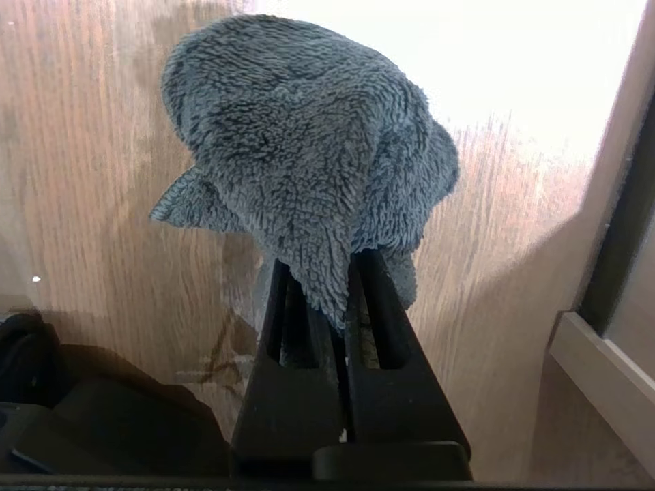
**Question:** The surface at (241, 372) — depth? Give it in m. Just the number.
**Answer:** 0.549

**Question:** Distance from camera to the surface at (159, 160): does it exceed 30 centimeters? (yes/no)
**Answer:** Yes

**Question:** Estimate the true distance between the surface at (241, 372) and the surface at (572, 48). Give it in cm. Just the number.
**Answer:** 49.4

